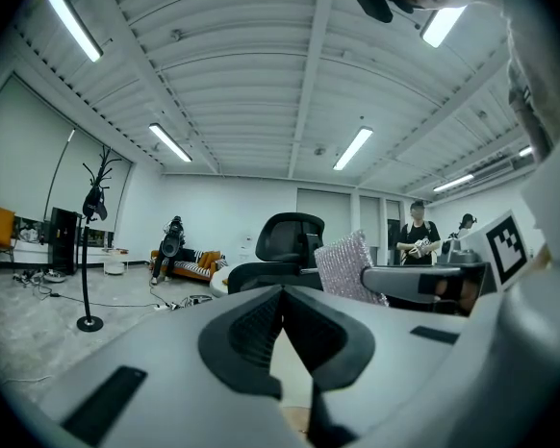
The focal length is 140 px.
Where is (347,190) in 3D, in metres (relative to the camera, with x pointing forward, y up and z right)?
(3.850, 0.940, 1.944)

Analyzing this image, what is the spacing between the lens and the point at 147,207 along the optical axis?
10.340 feet

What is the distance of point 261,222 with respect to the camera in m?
3.58

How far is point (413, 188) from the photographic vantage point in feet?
10.85

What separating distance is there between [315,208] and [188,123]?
11.149 feet

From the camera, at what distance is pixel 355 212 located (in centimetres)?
375.5

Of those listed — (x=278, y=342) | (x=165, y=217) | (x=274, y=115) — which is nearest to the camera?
(x=278, y=342)

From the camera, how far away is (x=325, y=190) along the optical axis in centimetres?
381.5

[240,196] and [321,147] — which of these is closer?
[321,147]

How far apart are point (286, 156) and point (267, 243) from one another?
2.86 meters

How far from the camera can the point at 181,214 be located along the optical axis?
342.1cm

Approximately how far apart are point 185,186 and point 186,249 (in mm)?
1723

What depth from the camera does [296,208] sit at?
3723 mm

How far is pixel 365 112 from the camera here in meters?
1.52

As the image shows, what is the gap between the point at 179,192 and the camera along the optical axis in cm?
347.9

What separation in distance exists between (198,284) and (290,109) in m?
3.56

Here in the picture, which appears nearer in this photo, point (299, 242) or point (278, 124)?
point (299, 242)

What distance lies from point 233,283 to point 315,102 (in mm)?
2196

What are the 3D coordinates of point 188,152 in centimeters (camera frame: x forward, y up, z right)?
(280.0, 163.2, -213.2)

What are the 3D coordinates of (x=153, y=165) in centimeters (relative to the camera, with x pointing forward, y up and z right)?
(302.6, 153.2, -344.7)

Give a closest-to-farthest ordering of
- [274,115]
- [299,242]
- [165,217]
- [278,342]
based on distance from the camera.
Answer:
[278,342], [299,242], [274,115], [165,217]

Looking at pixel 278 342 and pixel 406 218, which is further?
pixel 406 218

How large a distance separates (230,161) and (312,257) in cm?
346.8
